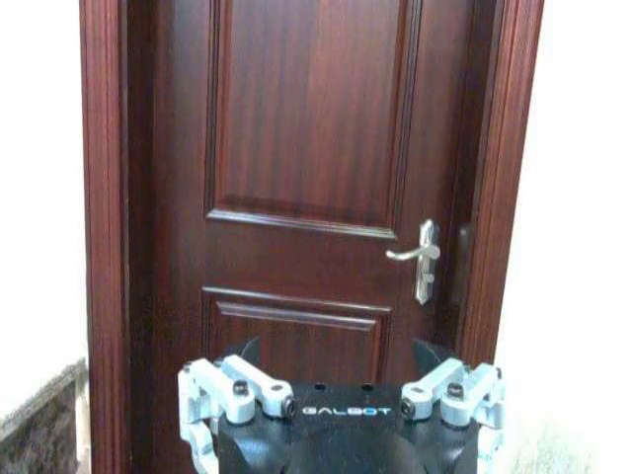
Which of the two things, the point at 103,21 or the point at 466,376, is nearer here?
the point at 466,376

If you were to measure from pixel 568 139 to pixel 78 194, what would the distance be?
984mm

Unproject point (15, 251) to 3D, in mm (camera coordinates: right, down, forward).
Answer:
(-633, 18, 666)

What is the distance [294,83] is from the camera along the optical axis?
2.346ft

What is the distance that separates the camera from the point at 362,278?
758mm

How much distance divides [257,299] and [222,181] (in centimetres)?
22.2

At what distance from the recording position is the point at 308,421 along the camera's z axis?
0.136 m

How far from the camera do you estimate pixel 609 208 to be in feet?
2.107

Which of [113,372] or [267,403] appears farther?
[113,372]

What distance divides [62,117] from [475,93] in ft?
2.736

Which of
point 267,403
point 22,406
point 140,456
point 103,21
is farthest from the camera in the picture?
point 140,456

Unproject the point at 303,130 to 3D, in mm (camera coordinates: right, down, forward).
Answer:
(-38, -185, 727)

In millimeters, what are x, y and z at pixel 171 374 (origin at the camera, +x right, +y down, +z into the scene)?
(-368, 249, 792)

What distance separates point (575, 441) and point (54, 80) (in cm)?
121.7

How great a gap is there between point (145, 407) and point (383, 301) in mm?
596

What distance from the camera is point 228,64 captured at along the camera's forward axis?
71.1cm

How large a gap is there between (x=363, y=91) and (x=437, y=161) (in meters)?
0.204

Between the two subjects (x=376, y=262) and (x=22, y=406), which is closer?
(x=22, y=406)

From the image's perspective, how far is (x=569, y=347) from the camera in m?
0.676

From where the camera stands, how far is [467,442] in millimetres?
123

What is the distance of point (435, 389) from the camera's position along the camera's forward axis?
0.465 feet

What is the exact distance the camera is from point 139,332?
717mm

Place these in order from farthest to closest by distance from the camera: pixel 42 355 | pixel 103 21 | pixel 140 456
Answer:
pixel 140 456 > pixel 42 355 > pixel 103 21
